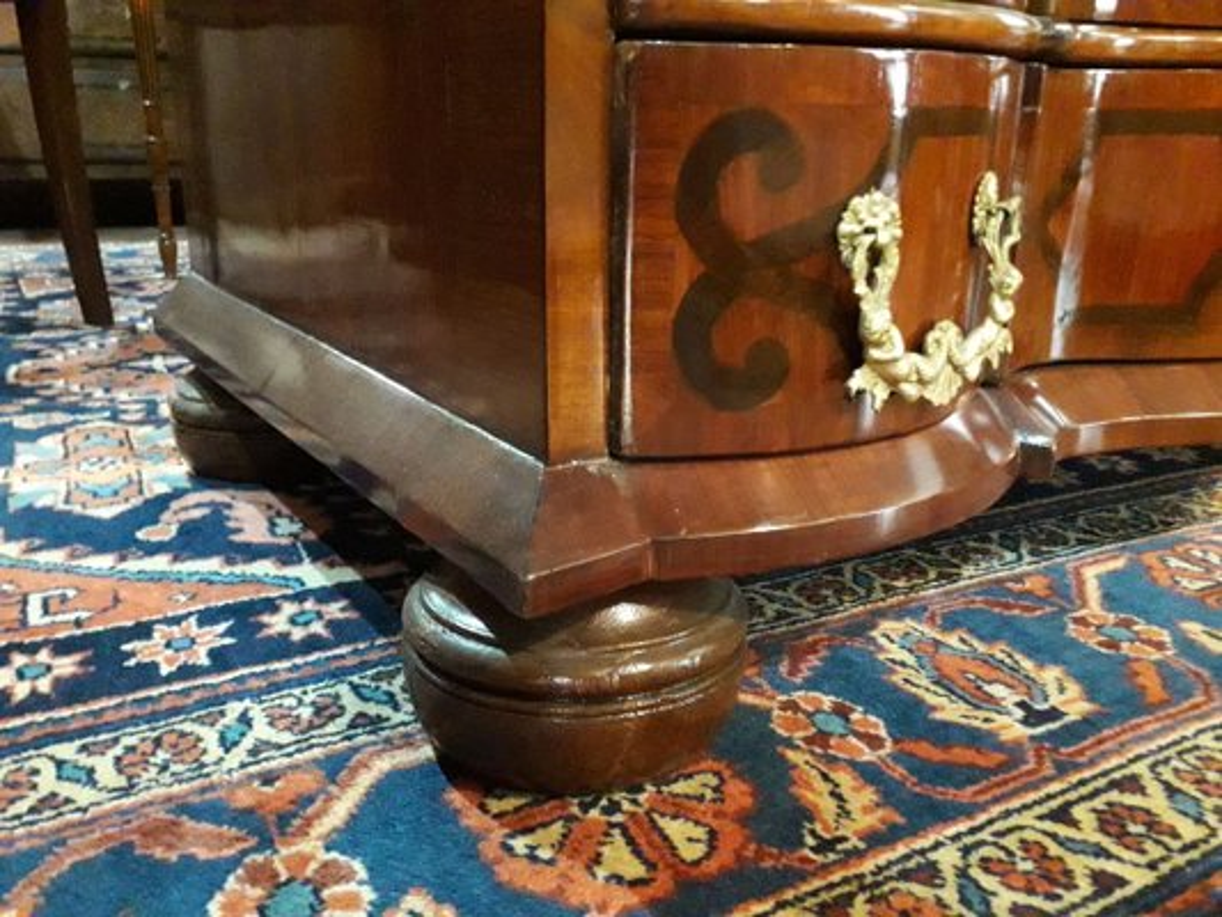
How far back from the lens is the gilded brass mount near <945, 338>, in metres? Approx. 0.807 m.
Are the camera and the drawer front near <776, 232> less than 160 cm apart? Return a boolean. True
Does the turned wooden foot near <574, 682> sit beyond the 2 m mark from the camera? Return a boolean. False
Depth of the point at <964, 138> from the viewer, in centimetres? Approx. 78.6 cm.
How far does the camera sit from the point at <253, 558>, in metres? Approx. 1.031 m.
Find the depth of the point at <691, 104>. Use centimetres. Approx. 70.2 cm.
